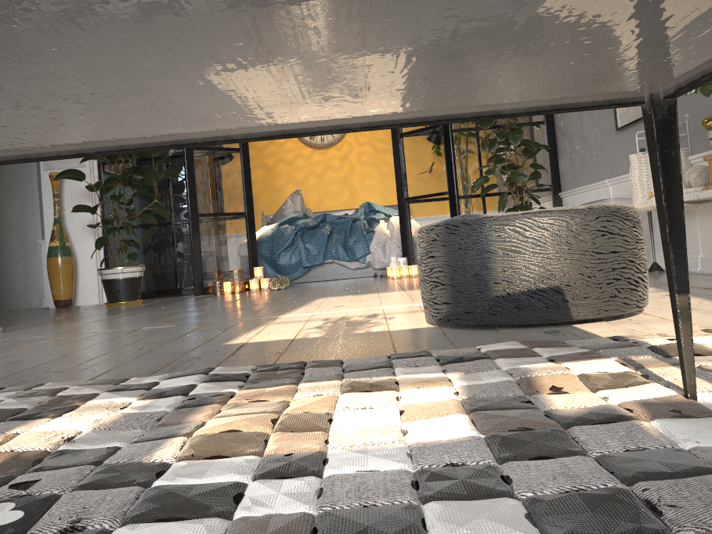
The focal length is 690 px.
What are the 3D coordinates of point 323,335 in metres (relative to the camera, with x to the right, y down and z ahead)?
(-0.11, 0.23, 2.32)

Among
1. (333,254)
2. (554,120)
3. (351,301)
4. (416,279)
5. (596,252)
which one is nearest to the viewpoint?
(596,252)

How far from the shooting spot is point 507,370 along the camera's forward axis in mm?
1334

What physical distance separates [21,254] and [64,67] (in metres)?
6.31

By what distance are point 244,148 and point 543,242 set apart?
434 centimetres

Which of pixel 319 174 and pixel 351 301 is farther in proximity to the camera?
pixel 319 174

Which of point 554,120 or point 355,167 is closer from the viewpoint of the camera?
point 554,120

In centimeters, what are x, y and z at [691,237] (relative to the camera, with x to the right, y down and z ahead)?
(177, -16, 369)

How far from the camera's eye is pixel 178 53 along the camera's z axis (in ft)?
1.92

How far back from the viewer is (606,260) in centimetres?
201

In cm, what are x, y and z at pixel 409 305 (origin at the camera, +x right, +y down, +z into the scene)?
(24, 17, 314)

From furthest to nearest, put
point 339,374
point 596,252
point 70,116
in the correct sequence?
point 596,252 > point 339,374 > point 70,116

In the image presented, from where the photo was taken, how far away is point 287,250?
21.0 ft

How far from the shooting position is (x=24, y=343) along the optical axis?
291 cm

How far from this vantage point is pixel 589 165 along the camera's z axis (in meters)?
5.16

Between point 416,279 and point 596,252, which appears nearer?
point 596,252

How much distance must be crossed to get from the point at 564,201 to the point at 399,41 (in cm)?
556

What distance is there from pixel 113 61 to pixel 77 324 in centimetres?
342

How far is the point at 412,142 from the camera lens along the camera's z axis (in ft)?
19.1

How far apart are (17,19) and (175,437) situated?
0.71 m

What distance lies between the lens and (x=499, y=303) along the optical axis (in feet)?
6.65

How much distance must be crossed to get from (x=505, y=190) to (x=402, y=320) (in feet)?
12.1

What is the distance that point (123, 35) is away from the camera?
20.7 inches
